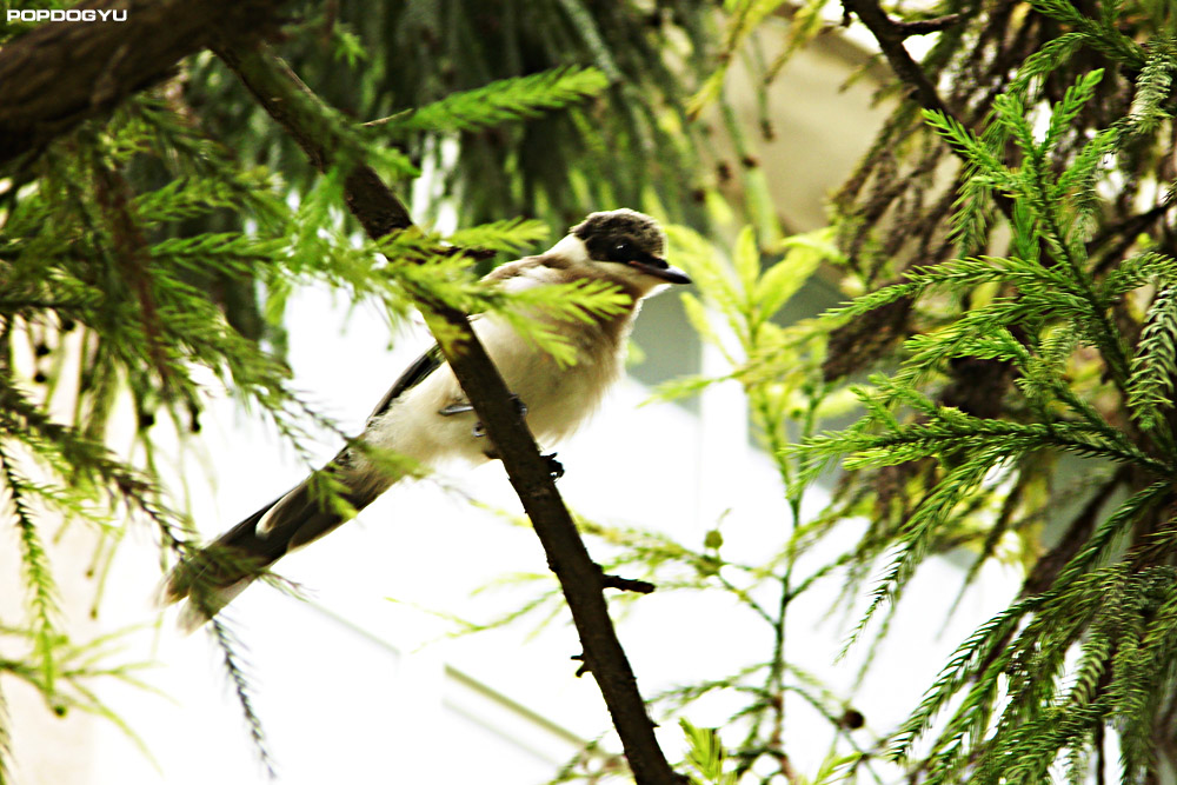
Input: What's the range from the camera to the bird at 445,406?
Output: 839 mm
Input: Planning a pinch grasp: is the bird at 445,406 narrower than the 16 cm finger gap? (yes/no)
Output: yes
